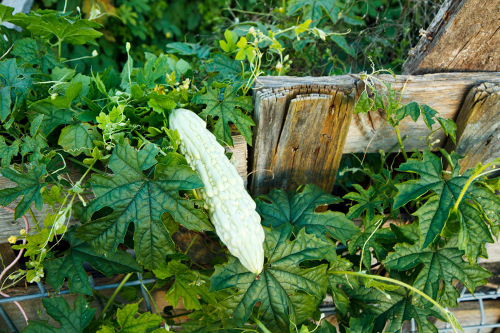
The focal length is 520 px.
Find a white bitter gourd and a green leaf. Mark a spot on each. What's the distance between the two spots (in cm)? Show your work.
White bitter gourd: at (221, 190), depth ≈ 59.3 cm
Green leaf: at (141, 204), depth ≈ 59.6 cm
Difference in the image plane ≈ 9.4 cm
Depth difference = 59.6 - 59.3 = 0.3 cm
Distance = √(difference in the image plane² + depth difference²) = √(9.4² + 0.3²) = 9.4 cm
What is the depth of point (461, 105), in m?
0.72
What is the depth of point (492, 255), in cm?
87.4
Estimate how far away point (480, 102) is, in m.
0.70
